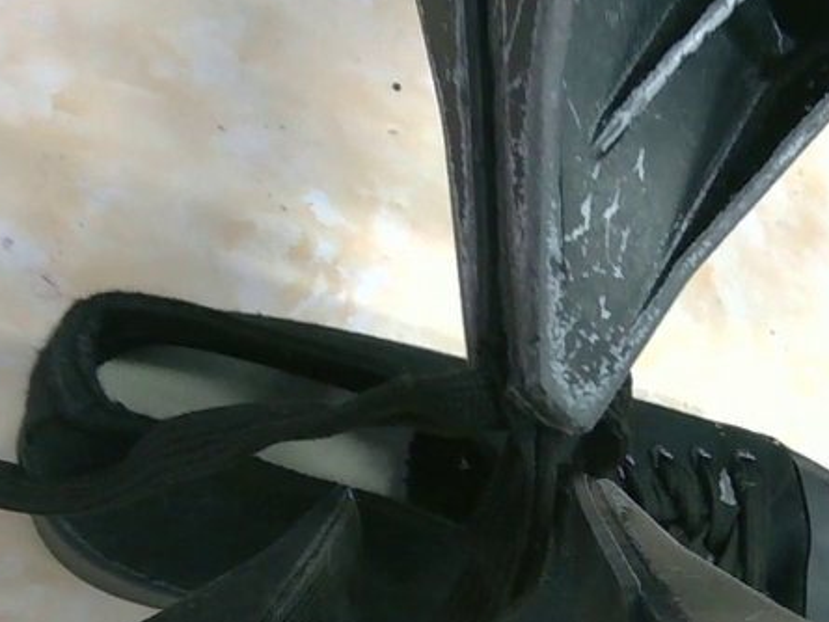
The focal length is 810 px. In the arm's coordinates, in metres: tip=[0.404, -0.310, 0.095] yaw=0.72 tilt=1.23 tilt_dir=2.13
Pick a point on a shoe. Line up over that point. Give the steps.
Shoe: at (749, 503)
Going straight down, the gripper lands at: (413, 528)
Offset right in the image ≈ 0.100 m
Offset up in the image ≈ 0.014 m
Image right, in the arm's axes = (cos(yaw), sin(yaw)) = (cos(0.72), sin(0.72)) = (0.752, 0.659)
Image up, in the arm's axes = (-sin(yaw), cos(yaw)) = (-0.659, 0.752)
Move = offset right × image right + offset up × image up = 0.100 × (0.752, 0.659) + 0.014 × (-0.659, 0.752) = (0.066, 0.076) m
New position = tip + move = (0.404, -0.310) + (0.066, 0.076) = (0.470, -0.234) m
Distance to move = √(0.066² + 0.076²) = 0.101 m
Already lined up (within 0.02 m)? 0.101 ≥ 0.02, so no
